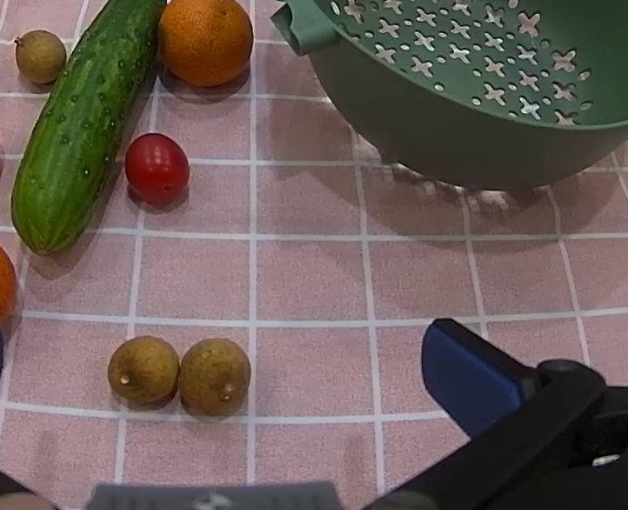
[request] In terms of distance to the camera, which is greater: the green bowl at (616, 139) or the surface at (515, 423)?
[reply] the green bowl at (616, 139)
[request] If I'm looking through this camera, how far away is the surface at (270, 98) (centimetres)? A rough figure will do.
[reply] approx. 31 centimetres
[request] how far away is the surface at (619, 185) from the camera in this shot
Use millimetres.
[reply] approx. 308 millimetres
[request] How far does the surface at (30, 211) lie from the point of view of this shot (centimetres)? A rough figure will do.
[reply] approx. 23 centimetres
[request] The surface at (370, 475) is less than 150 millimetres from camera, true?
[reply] no
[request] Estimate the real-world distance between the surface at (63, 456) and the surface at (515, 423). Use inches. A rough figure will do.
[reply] approx. 7 inches
